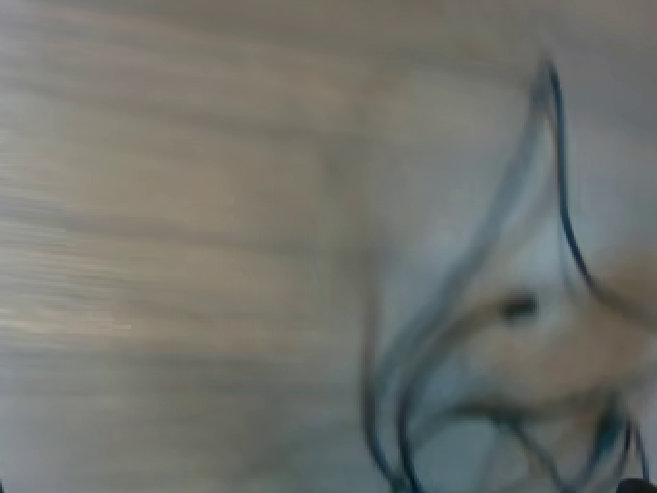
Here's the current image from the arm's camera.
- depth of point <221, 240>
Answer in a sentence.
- It's about 285 millimetres away.
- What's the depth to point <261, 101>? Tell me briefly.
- 288 millimetres from the camera.
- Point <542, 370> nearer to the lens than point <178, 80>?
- No.
